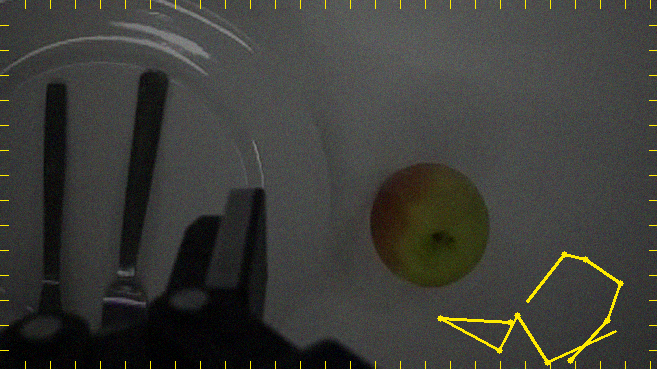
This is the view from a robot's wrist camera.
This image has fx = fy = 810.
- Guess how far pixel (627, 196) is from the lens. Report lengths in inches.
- Roughly 19.5 inches
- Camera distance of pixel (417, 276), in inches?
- Roughly 17.8 inches
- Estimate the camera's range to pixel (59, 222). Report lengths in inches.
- Roughly 17.9 inches
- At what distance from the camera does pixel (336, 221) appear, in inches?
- Roughly 19.1 inches
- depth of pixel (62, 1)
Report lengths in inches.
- Roughly 16.8 inches
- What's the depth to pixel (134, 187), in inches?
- Roughly 17.7 inches
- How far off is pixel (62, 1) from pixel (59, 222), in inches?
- Roughly 4.8 inches
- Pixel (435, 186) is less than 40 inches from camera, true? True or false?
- True
